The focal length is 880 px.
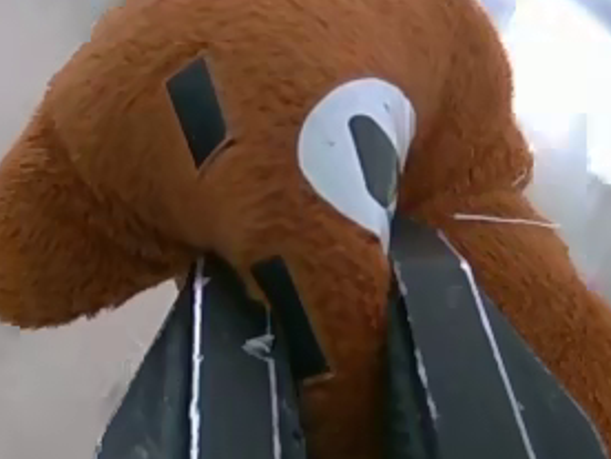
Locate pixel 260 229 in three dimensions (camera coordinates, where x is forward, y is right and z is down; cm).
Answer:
(7.5, -0.4, 0.0)

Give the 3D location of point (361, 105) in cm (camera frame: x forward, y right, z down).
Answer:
(8.3, 0.5, -1.2)

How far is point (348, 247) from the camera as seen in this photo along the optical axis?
0.244 feet

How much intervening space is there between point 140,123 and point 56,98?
1.4 cm

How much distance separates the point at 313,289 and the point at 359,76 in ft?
0.078

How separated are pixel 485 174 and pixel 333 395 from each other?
0.049 metres

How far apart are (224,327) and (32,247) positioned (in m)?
0.030

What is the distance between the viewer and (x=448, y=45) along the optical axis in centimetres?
10.5

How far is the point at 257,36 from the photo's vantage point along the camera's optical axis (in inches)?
3.23

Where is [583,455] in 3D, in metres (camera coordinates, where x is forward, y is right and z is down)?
(0.067, 0.020, 0.016)

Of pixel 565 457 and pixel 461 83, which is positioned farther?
pixel 461 83

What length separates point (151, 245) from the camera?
0.089 m

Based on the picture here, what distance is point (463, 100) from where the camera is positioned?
10.8 cm

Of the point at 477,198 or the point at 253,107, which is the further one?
the point at 477,198

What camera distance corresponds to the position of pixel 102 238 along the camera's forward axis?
0.295 feet

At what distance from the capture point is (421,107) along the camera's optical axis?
10.0 centimetres

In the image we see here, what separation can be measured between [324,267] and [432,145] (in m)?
0.038

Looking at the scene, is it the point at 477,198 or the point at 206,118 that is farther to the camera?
the point at 477,198

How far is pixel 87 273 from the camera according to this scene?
0.092m

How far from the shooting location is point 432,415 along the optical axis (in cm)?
6.6

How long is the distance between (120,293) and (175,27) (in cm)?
3.0
